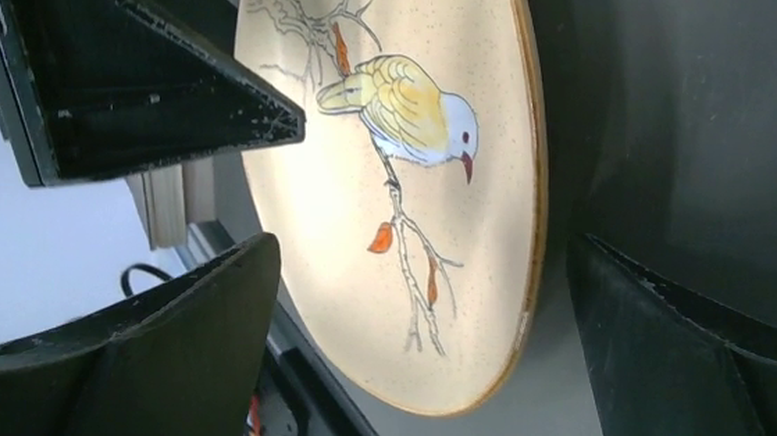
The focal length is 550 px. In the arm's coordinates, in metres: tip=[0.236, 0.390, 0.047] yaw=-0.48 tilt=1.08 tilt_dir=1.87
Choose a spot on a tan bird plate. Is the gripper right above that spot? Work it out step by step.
Tan bird plate: pixel (387, 17)
Where the gripper would land: (485, 230)
Error right in the picture ≈ -0.052 m
Error up in the picture ≈ 0.064 m
Picture right, in the arm's axes = (cos(yaw), sin(yaw)) = (cos(-0.48), sin(-0.48)) = (0.887, -0.462)
Picture up, in the arm's axes = (-sin(yaw), cos(yaw)) = (0.462, 0.887)
Move = error right × picture right + error up × picture up = -0.052 × (0.887, -0.462) + 0.064 × (0.462, 0.887) = (-0.017, 0.081) m
Goal = tip + move = (0.236, 0.390) + (-0.017, 0.081) = (0.219, 0.471) m
Distance to move = √((-0.017)² + 0.081²) = 0.083 m
Lined up (within 0.02 m)? 0.083 ≥ 0.02, so no
